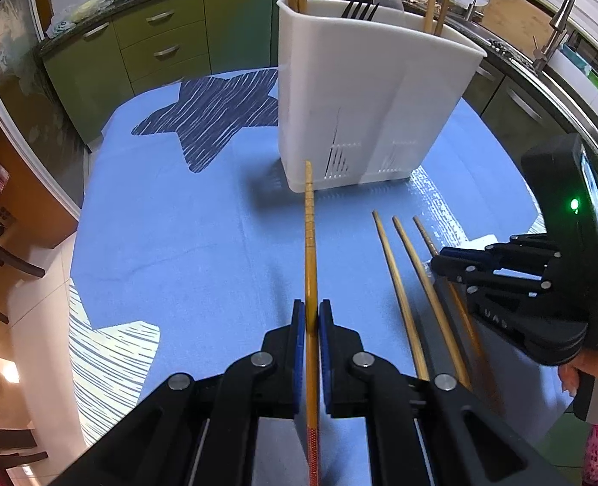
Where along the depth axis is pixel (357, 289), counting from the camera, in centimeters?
19.9 centimeters
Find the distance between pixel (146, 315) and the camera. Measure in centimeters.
17.7 centimeters
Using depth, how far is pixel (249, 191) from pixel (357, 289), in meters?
0.127 meters
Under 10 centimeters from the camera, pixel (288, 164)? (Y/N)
N
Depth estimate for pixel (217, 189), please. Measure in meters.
0.232 meters
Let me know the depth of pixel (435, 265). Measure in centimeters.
20.2 centimeters
